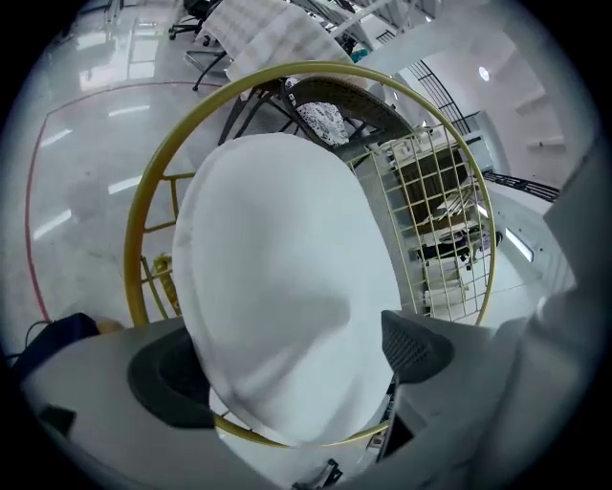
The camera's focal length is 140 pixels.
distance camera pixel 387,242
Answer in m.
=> I'd say 1.574 m.
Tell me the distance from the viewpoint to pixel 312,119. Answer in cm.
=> The depth is 39.8 cm.
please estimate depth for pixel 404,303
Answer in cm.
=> That's 168.4 cm.
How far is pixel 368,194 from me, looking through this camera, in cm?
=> Looks like 149.6 cm.
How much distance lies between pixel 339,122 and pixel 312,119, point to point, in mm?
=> approx 314 mm
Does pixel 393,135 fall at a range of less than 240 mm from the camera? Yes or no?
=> No
